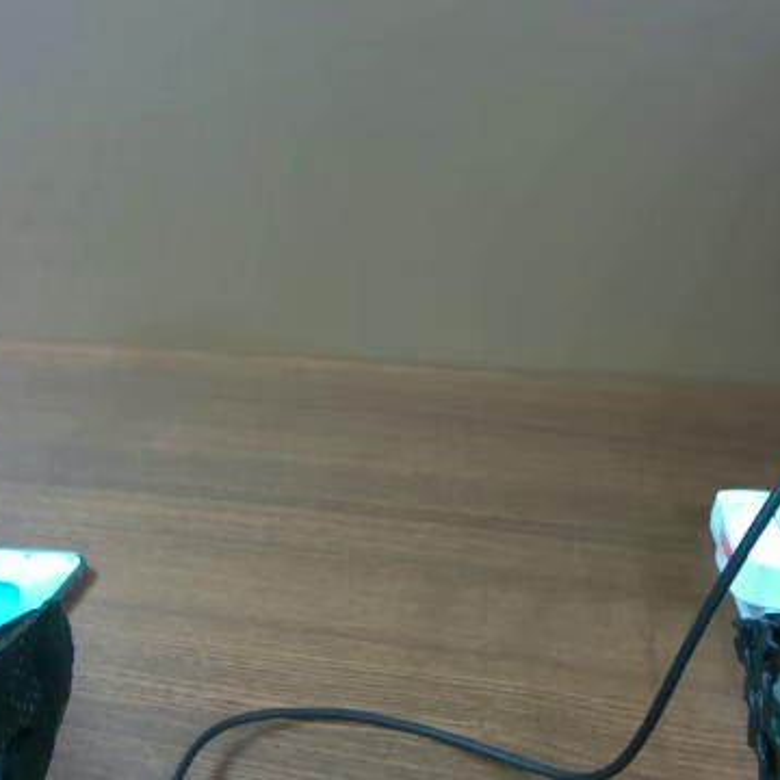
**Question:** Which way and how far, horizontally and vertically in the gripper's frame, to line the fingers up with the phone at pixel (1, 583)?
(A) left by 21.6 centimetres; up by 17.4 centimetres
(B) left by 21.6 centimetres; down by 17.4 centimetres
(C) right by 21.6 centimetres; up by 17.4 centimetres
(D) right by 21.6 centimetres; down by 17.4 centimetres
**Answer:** (B) left by 21.6 centimetres; down by 17.4 centimetres

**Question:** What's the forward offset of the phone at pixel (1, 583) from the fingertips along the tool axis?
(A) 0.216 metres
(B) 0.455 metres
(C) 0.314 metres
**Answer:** (A) 0.216 metres

